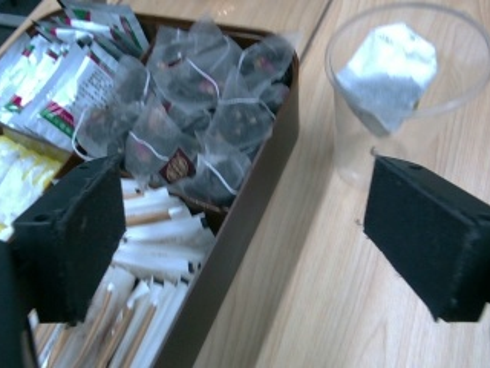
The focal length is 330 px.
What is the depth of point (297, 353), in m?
0.19
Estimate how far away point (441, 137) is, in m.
0.23
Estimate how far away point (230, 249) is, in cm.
18.9
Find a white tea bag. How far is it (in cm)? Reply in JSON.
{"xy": [389, 69], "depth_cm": 16.5}
